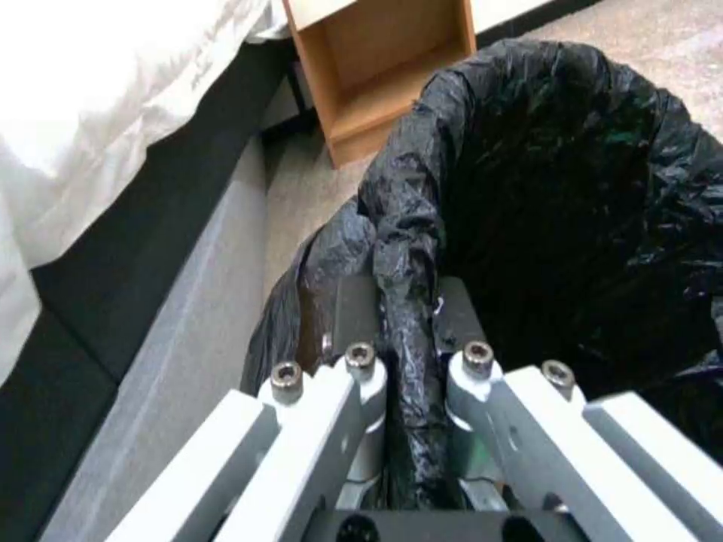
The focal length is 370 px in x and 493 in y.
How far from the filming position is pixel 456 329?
104 millimetres

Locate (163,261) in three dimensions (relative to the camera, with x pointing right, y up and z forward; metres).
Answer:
(-0.251, 0.008, 0.466)

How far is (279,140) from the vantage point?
1.30 metres

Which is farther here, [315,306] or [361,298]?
[315,306]

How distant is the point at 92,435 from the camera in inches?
13.35

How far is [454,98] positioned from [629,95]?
0.285ft

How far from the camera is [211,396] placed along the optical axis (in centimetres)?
46.1

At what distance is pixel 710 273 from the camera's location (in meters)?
0.18

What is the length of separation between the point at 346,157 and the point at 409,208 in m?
0.90

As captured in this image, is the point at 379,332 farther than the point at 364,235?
No

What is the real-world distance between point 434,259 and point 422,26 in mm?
1148

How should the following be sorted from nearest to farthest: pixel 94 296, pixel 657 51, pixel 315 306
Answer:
pixel 315 306, pixel 94 296, pixel 657 51

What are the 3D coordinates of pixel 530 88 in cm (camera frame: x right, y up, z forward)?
(7.2, 5.8, 15.5)

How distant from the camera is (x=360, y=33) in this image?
1127mm

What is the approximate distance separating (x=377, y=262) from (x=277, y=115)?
4.139 feet

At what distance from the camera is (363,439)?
9.2 cm

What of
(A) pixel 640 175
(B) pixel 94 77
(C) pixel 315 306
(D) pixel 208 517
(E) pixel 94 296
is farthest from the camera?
(E) pixel 94 296

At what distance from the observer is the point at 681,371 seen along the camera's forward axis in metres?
0.20

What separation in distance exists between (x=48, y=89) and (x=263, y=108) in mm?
611

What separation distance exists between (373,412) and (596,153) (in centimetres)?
15.6

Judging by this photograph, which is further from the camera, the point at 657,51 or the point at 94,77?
the point at 657,51

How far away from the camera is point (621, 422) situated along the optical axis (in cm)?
7.0

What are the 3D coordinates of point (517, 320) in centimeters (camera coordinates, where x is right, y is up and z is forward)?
(9.6, -2.3, 22.3)
